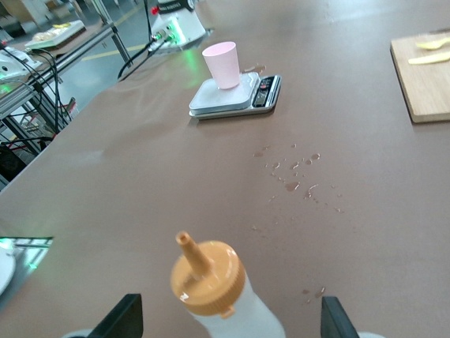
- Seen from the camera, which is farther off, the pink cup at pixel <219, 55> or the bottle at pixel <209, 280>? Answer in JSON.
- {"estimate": "pink cup"}
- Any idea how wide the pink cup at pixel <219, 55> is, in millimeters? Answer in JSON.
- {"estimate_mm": 66}
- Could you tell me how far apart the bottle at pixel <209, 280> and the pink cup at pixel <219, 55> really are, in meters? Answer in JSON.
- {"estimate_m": 0.549}
